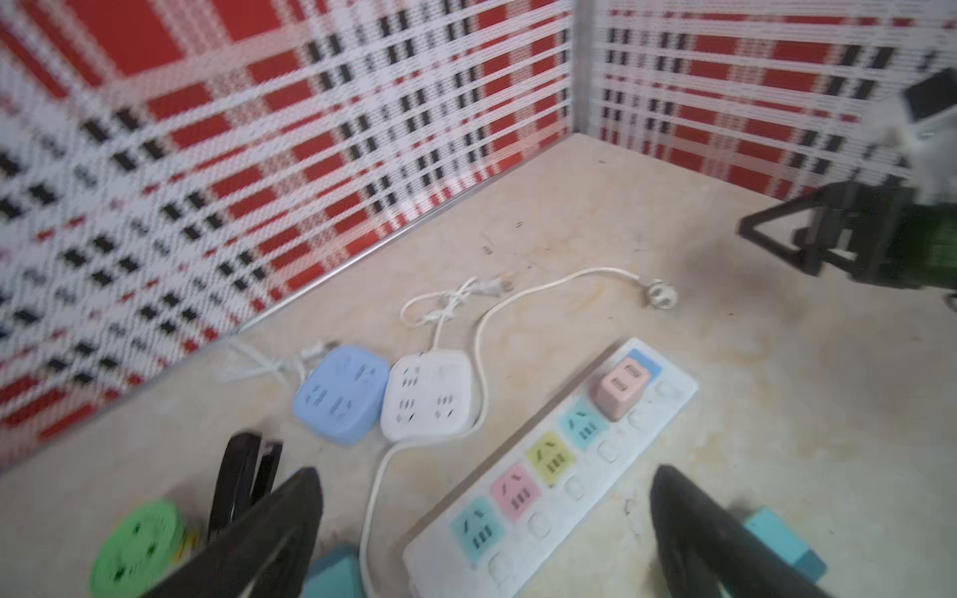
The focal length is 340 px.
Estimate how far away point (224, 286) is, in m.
0.534
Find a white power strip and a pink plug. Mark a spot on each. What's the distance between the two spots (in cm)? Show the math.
White power strip: pixel (483, 546), depth ≈ 27.2 cm
Pink plug: pixel (626, 380), depth ≈ 29.3 cm
Difference in the image plane ≈ 17.3 cm
Depth difference = 29.3 - 27.2 = 2.1 cm
Distance = sqrt(difference in the image plane^2 + depth difference^2) = sqrt(17.3^2 + 2.1^2) = 17.4 cm
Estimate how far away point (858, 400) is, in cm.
32.2
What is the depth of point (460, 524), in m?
0.284
